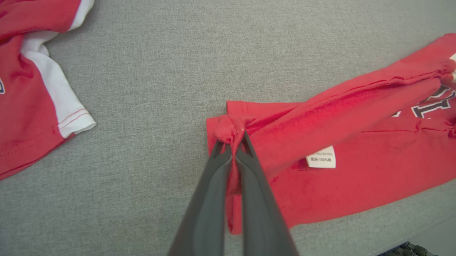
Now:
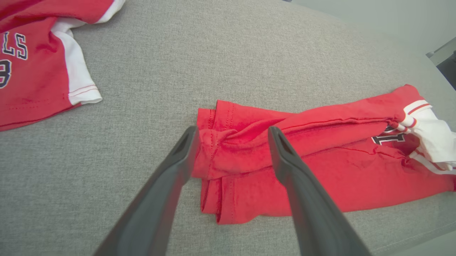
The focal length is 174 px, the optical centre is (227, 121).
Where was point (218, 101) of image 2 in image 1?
[228, 102]
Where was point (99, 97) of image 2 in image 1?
[92, 122]
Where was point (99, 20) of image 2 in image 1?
[72, 26]
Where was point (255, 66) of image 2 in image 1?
[265, 45]
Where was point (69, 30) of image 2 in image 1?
[42, 45]
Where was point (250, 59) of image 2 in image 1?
[257, 38]
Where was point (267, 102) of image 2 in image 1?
[286, 89]
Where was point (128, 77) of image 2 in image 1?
[119, 90]
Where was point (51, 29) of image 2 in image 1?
[20, 50]
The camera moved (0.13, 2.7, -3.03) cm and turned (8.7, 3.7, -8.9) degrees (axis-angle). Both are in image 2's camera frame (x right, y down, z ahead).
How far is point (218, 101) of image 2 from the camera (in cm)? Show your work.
In image 1: (228, 102)
Lens distortion: small
With the camera's turn undone = (228, 102) rotated by (-8.7, -3.7, 8.9) degrees = (218, 128)
Shift in y = 128 - 101 = 27 px
Pixels from centre = 128 - 121 = 7 px
Depth = (focal length * move down - pixels from centre * move ahead) / shift = (174 * 2.7 - 7 * (-3.03)) / 27 = (469.8 - (-21.21)) / 27 = 491.01 / 27 = 18.2 cm
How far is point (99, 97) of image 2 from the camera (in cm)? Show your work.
In image 1: (92, 122)
Lens distortion: small
With the camera's turn undone = (92, 122) rotated by (-8.7, -3.7, 8.9) degrees = (72, 126)
Shift in y = 126 - 97 = 29 px
Pixels from centre = 126 - 121 = 5 px
Depth = (focal length * move down - pixels from centre * move ahead) / shift = (174 * 2.7 - 5 * (-3.03)) / 29 = (469.8 - (-15.15)) / 29 = 484.95 / 29 = 16.7 cm
